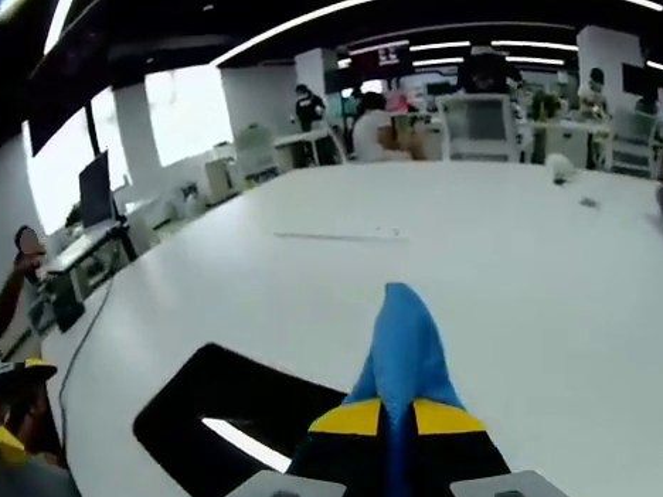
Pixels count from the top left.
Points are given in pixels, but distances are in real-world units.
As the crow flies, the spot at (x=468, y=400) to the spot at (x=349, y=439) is 0.177 m.
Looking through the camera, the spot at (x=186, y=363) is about 0.314 m away.
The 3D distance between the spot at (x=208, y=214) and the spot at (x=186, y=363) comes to 0.735 m.
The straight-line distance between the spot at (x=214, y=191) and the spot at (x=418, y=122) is 3.290 m.
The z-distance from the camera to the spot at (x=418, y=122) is 2.324 m.
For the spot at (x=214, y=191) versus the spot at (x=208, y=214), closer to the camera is the spot at (x=208, y=214).
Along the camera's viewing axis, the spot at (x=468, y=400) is 0.201 m out.
